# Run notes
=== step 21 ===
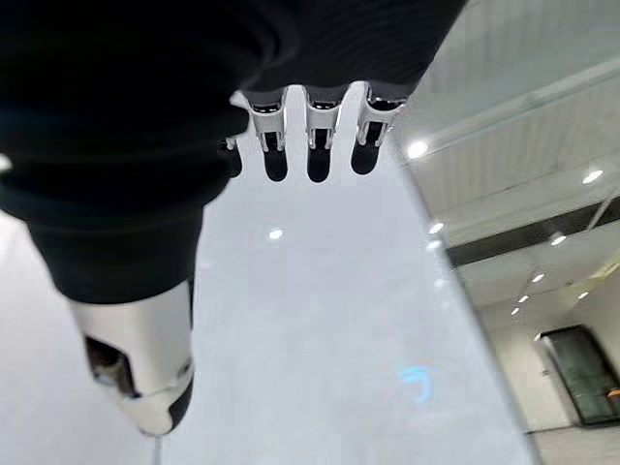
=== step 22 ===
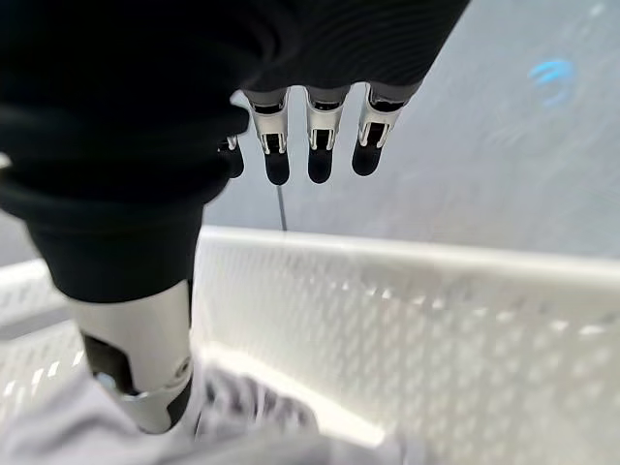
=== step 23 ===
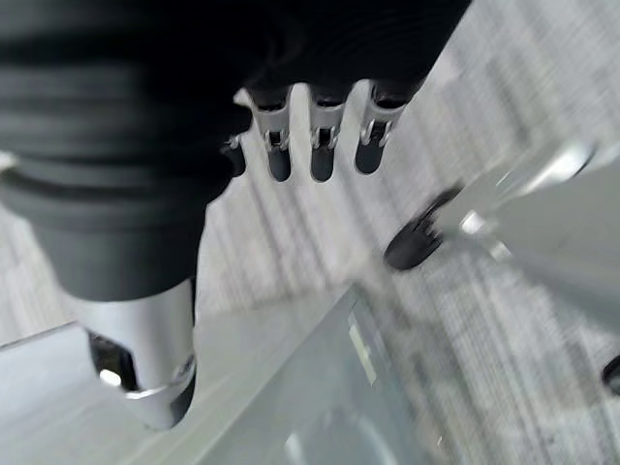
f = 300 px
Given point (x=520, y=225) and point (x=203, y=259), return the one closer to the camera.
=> Point (x=520, y=225)
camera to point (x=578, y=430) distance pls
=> 0.519 m
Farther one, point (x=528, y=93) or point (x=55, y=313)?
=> Point (x=55, y=313)
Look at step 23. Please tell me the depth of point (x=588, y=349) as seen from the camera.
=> 0.497 m
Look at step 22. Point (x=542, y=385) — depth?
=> 0.161 m
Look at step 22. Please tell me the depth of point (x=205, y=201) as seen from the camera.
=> 0.060 m
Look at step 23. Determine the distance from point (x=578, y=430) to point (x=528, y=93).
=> 0.578 m
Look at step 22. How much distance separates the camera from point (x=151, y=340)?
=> 0.071 m
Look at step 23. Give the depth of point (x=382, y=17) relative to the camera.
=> 0.066 m
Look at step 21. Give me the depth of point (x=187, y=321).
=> 0.085 m
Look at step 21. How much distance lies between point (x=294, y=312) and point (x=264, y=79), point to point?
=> 0.520 m
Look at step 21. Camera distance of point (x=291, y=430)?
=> 0.482 m
